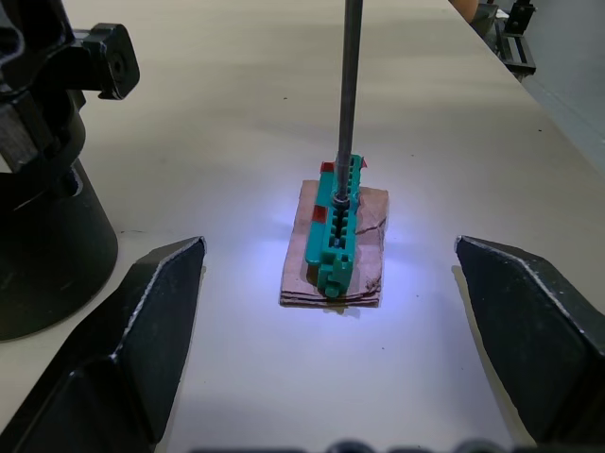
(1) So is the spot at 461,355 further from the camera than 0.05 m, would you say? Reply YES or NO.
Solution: YES.
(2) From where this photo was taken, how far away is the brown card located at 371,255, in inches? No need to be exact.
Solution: It's roughly 4 in from the lens.
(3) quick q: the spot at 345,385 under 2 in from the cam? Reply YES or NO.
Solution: NO.
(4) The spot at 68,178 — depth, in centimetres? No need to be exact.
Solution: Looks like 8 cm.
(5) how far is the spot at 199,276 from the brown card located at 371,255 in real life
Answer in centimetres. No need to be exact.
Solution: Close to 5 cm.
